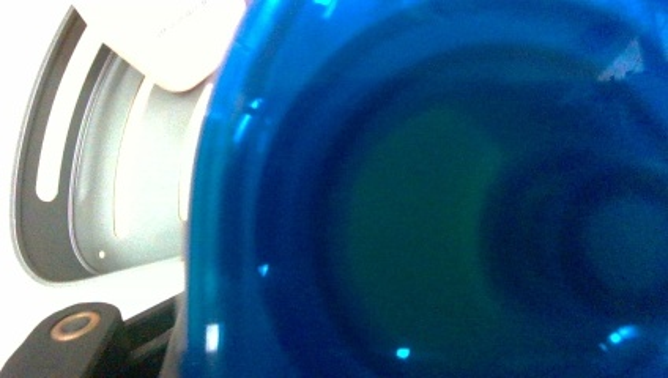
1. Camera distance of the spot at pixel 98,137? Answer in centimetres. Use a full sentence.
The spot at pixel 98,137 appears at a camera distance of 21.2cm.
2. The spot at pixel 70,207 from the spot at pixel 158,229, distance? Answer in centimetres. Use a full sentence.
As the crow flies, the spot at pixel 70,207 to the spot at pixel 158,229 is 5.4cm.
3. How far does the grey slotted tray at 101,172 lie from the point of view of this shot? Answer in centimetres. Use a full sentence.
The grey slotted tray at 101,172 appears at a camera distance of 21.0cm.
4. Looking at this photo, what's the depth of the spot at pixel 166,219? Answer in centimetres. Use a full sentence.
The spot at pixel 166,219 lies at roughly 20.7cm from the camera.
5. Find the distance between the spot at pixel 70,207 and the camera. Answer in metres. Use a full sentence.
The camera sees the spot at pixel 70,207 at a depth of 0.204m.
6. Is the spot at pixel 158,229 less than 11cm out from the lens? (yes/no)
No.
